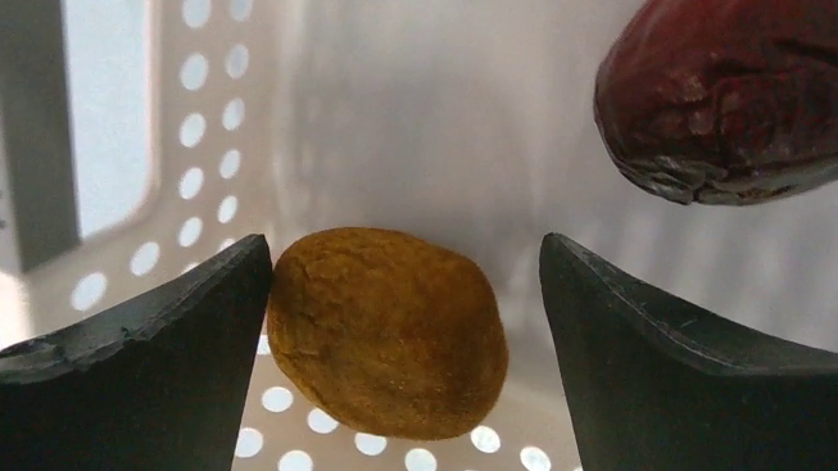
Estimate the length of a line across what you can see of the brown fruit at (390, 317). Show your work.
Actual span ~ 5.2 cm
Endpoints: (370, 433), (406, 234)
Apparent span = sqrt((406 - 370)**2 + (433 - 234)**2) = 202 px
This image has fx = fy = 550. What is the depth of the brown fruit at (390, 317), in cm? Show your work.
Depth = focal length * actual span / apparent span = 550 * 5.2 / 202 = 14.2 cm
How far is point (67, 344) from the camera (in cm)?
7.5
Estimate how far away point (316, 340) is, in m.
0.139
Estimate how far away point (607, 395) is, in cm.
9.9
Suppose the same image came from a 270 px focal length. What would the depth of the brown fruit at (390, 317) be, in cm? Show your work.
Depth = focal length * actual span / apparent span = 270 * 5.2 / 202 = 7.0 cm
